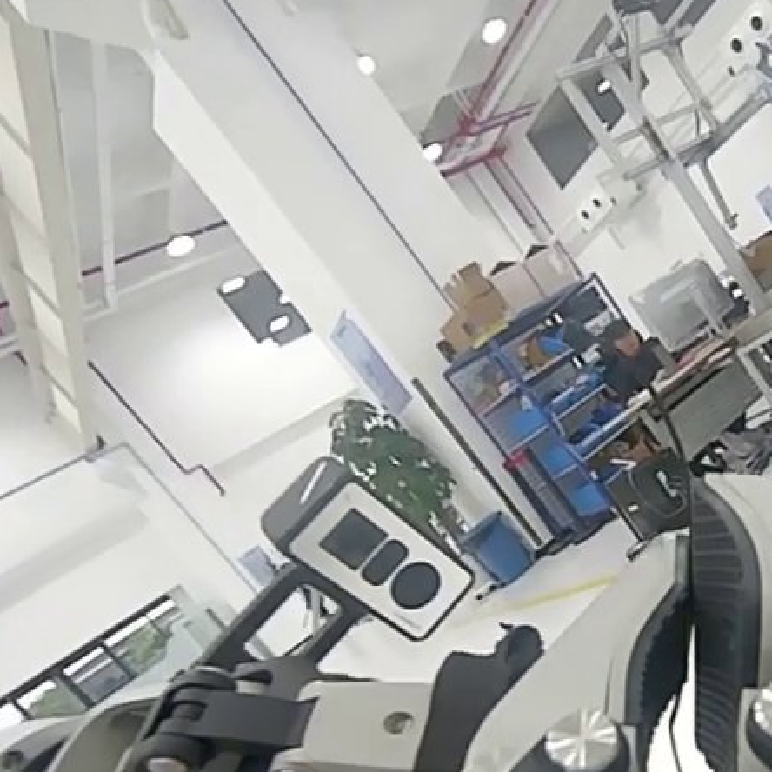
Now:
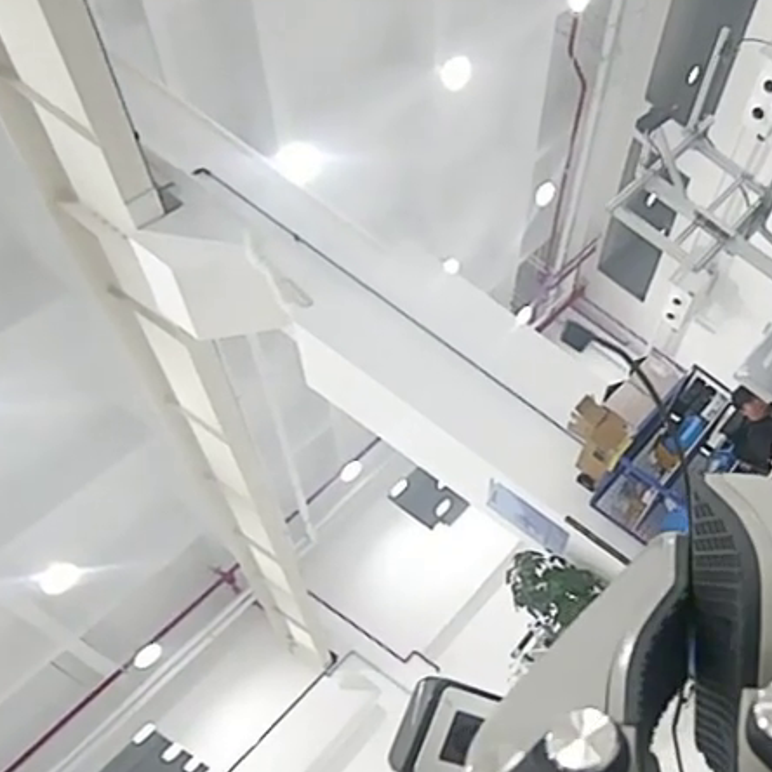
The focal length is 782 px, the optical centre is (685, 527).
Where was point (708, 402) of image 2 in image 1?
[595, 315]
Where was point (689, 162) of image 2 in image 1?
[653, 64]
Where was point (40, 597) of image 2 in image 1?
out of view
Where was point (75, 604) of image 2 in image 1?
out of view
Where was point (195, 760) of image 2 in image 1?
out of view
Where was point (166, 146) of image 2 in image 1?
out of view
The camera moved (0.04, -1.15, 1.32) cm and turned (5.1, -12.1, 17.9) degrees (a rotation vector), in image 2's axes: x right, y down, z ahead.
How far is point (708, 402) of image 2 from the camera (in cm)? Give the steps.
In image 1: (595, 315)
Lens distortion: small
Without the rotation = (595, 315) rotated by (-5.1, 12.1, -17.9) degrees = (710, 400)
Shift in x = 710 − 708 = 2 px, too small to triangulate
Estimated depth ≈ 441.8 cm
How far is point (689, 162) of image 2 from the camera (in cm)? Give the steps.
In image 1: (653, 64)
Lens distortion: small
Without the rotation = (653, 64) rotated by (-5.1, 12.1, -17.9) degrees = (690, 160)
Shift in y = 160 − 162 = -2 px, too small to triangulate
Estimated depth ≈ 428.5 cm
